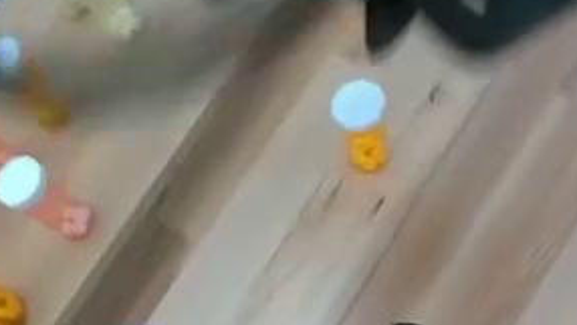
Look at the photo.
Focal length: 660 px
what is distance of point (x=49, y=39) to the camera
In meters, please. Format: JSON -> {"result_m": 0.432}
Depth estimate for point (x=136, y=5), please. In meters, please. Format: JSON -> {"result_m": 0.429}
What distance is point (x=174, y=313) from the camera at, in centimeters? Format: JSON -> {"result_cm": 38.1}
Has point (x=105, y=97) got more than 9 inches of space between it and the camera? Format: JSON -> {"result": true}
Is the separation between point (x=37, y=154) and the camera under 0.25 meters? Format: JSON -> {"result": false}
